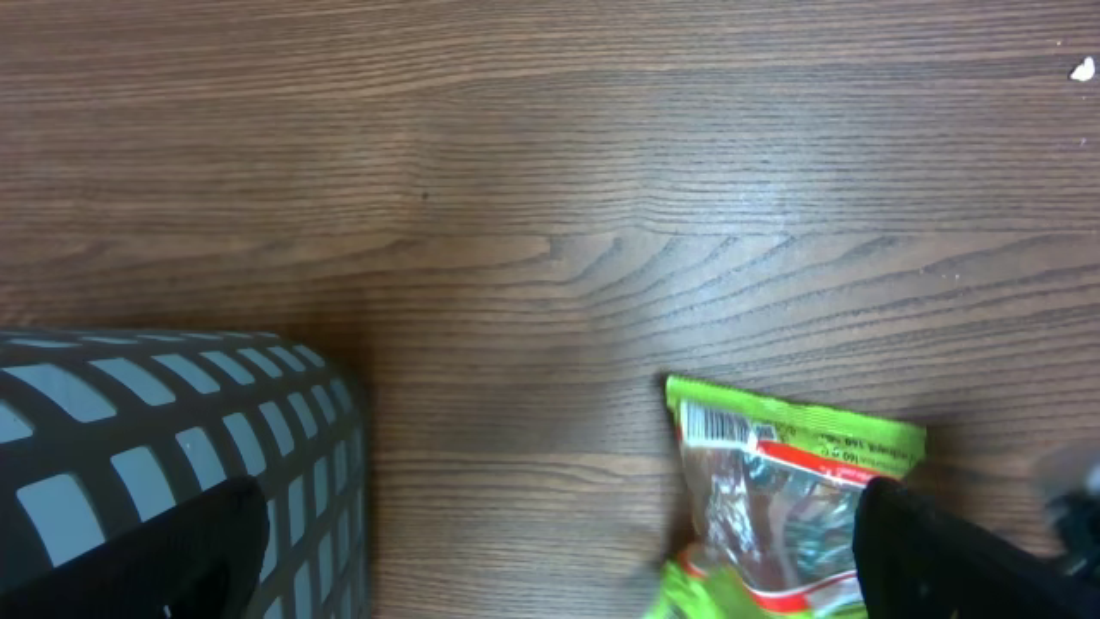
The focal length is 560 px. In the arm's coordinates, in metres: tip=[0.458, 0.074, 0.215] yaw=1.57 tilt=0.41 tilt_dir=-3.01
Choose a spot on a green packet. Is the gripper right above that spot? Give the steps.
Green packet: pixel (796, 444)
Going straight down, the gripper lands at: (573, 352)
Error right in the image ≈ 0.119 m
Error up in the image ≈ -0.045 m
Image right, in the arm's axes = (cos(yaw), sin(yaw)) = (cos(1.57), sin(1.57)) = (0.001, 1.000)
Image up, in the arm's axes = (-sin(yaw), cos(yaw)) = (-1.000, 0.001)
Move = error right × image right + error up × image up = 0.119 × (0.001, 1.000) + (-0.045) × (-1.000, 0.001) = (0.045, 0.119) m
Goal = tip + move = (0.458, 0.074) + (0.045, 0.119) = (0.503, 0.193) m
Distance to move = √(0.045² + 0.119²) = 0.127 m
Lined up (within 0.02 m)? 0.127 ≥ 0.02, so no
